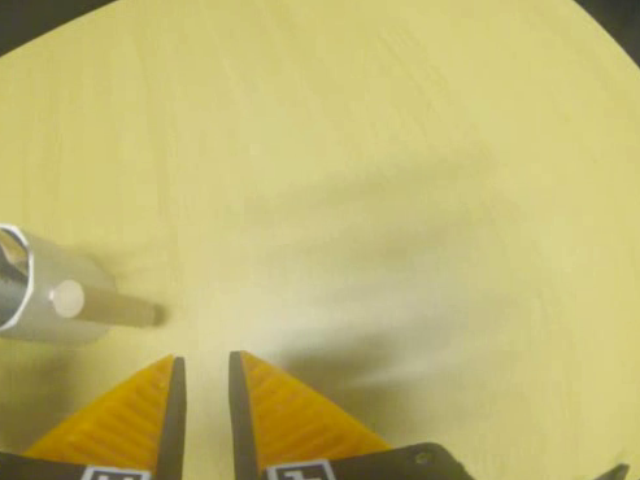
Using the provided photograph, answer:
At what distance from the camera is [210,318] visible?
0.270m

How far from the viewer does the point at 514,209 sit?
278 millimetres

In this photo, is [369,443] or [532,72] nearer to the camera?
[369,443]

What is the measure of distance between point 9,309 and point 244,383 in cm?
17.7

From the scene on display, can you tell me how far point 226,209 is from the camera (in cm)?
29.2

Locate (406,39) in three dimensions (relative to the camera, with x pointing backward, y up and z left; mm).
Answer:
(-326, 193, -89)

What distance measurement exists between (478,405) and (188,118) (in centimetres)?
33.1

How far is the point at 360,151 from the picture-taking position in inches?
11.77

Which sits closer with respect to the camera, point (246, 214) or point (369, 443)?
point (369, 443)

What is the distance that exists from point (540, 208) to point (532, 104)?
0.329 ft

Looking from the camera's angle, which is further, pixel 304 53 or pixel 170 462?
pixel 304 53

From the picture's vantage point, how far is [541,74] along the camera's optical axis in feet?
1.004

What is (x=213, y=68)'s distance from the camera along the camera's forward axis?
330mm

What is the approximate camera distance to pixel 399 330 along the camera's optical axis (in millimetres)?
262

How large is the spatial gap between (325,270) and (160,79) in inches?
9.61

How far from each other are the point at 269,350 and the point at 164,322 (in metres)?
0.077

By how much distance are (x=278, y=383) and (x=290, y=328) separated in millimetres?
137

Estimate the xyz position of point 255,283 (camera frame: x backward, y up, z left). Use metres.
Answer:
(-0.277, -0.034, 0.043)

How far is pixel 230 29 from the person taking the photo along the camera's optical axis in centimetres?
34.3

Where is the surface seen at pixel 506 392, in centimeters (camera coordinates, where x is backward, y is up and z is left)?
(-24.4, -11.7, -13.2)

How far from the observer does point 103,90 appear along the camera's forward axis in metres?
0.336
